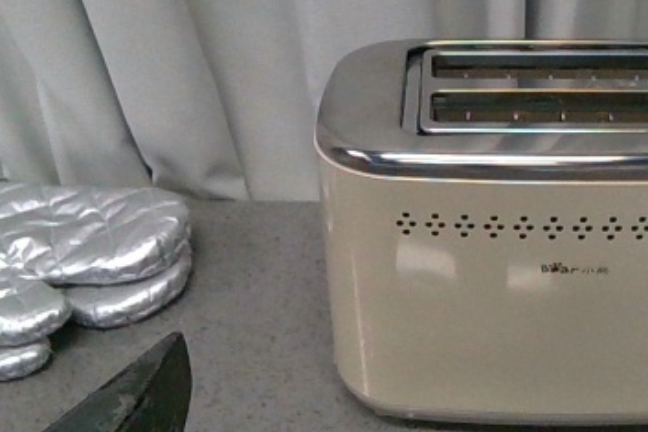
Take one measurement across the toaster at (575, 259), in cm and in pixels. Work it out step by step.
Physical size ≈ 21.4 cm
Edges: (575, 43), (575, 423)
Size in the image = 423 − 43 = 380 px
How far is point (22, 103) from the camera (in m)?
0.590
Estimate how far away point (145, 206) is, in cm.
52.3
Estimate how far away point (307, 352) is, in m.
0.468
